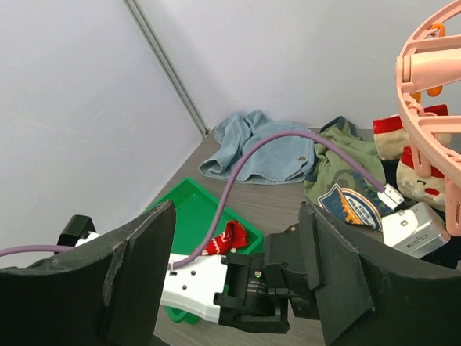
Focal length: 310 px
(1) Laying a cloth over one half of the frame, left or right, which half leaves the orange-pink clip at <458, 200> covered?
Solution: right
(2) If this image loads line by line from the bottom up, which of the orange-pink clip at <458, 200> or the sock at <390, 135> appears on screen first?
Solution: the orange-pink clip
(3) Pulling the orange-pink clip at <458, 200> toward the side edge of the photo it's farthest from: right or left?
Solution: left
